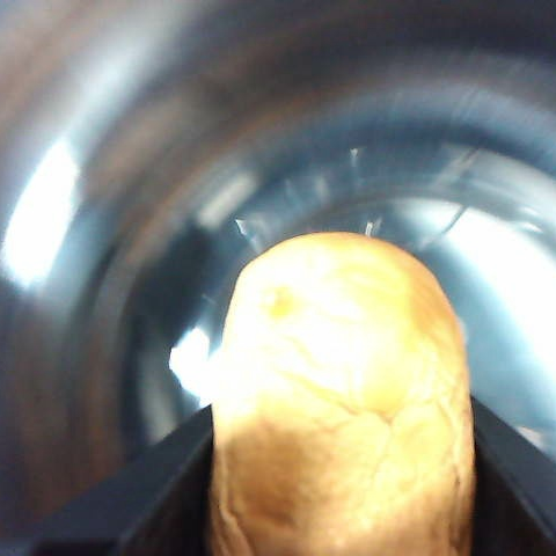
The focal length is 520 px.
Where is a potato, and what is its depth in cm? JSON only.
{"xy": [341, 394], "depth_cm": 8.2}
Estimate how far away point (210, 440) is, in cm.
9.1
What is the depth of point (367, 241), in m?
0.10
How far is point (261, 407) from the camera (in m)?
0.09
